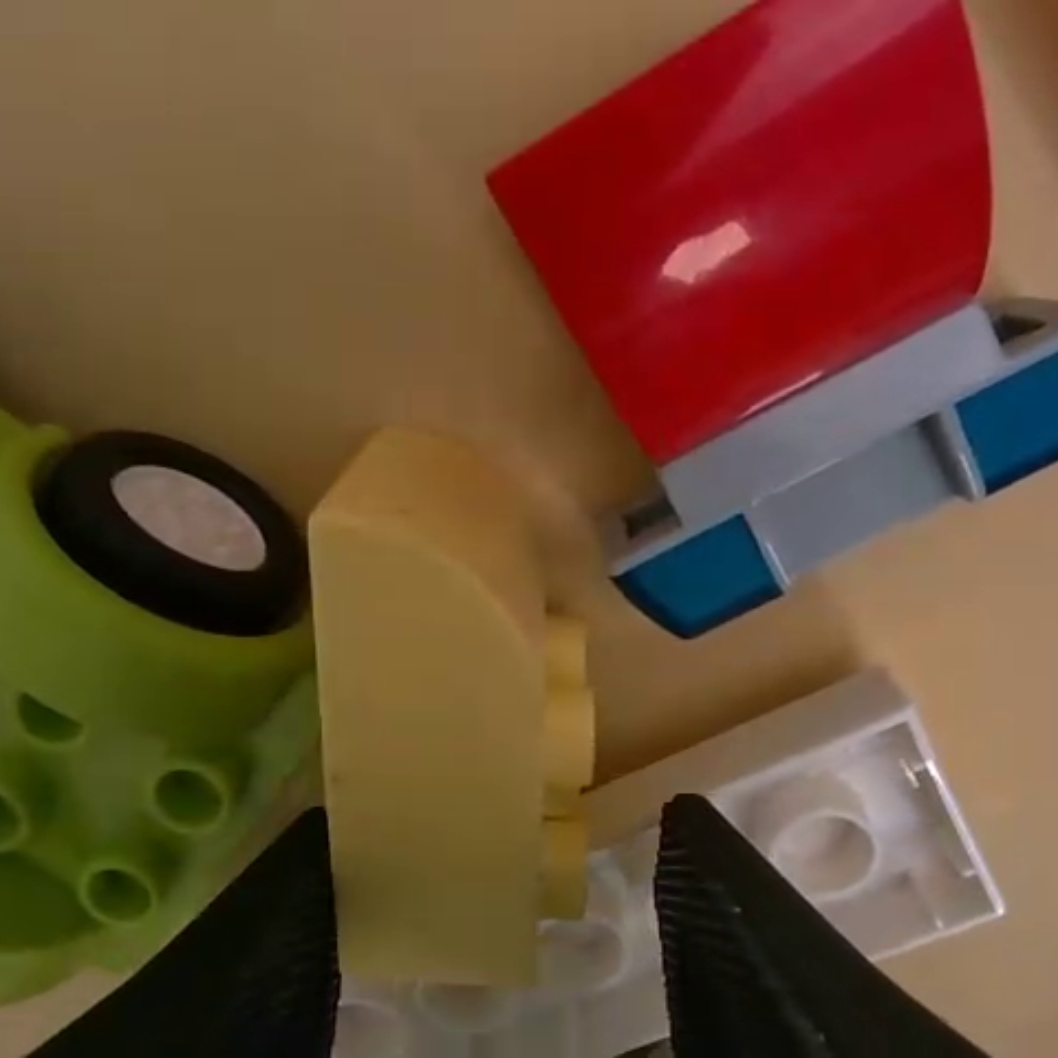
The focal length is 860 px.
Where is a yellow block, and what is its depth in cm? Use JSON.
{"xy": [428, 752], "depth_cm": 7.3}
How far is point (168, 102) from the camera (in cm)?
8.8
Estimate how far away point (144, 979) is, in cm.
5.8
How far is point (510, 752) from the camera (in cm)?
7.3
